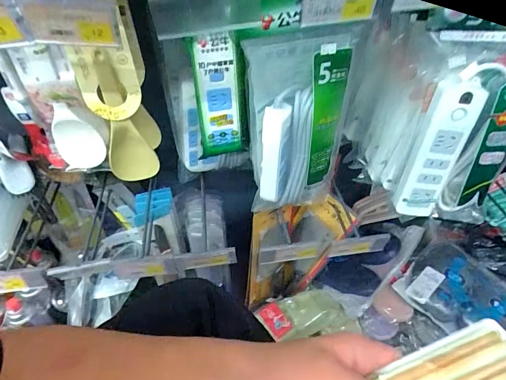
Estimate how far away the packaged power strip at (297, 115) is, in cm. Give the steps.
Opposite edges: (304, 28), (304, 203)
Actual size ≈ 26.6 cm
Size in pixels = 203 − 28 = 175 px
Focal length ≈ 350 px
Distance from the camera = focal length × actual size ÷ size in pixels = 350 × 26.6 ÷ 175 = 53.2 cm
